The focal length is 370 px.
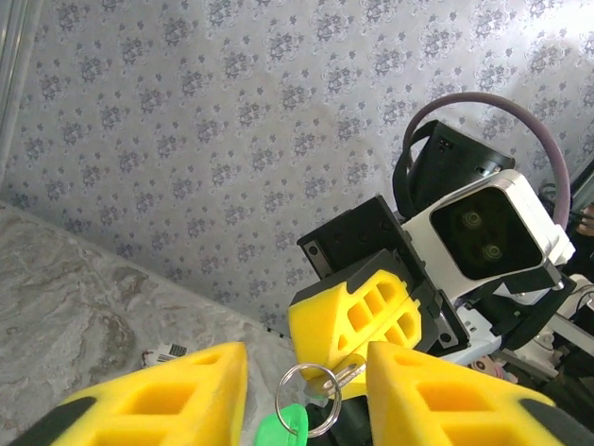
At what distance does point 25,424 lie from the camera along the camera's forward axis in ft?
1.37

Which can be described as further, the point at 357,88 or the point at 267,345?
the point at 267,345

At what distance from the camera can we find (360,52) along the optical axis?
640 millimetres

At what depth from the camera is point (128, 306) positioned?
633mm

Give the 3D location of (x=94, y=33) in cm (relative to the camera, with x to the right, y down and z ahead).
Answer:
(-35.5, -33.2, 64.7)

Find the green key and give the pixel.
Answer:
[280,432]

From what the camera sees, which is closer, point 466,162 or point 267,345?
point 466,162

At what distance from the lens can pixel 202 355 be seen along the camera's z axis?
82 millimetres

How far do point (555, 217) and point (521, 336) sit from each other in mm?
356

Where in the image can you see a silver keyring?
(308,401)

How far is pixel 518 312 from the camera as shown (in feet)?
1.58

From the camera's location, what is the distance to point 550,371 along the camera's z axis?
4.074ft

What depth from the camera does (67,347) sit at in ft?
1.70

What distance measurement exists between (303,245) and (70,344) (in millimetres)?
461

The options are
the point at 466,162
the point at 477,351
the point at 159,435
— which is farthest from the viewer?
the point at 477,351

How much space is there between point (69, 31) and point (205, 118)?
10.72 inches

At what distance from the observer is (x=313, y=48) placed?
0.64 meters

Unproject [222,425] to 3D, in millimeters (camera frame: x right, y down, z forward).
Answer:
(-14, 39, 70)

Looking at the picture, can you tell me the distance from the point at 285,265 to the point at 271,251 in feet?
0.14
